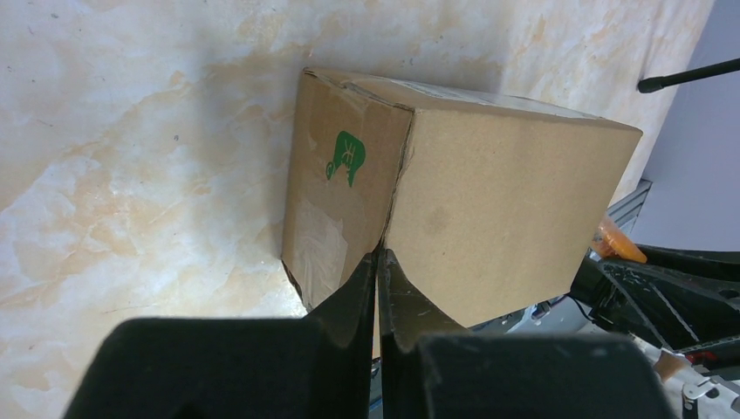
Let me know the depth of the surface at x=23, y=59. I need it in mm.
Its depth is about 129 millimetres.
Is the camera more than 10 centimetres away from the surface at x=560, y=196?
Yep.
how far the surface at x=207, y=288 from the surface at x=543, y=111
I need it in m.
0.202 metres or so.
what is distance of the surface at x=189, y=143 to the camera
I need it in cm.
Somewhere near 17.4 centimetres.
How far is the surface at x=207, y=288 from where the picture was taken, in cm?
That's 21.4 centimetres.
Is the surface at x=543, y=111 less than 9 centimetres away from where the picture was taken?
Nope.
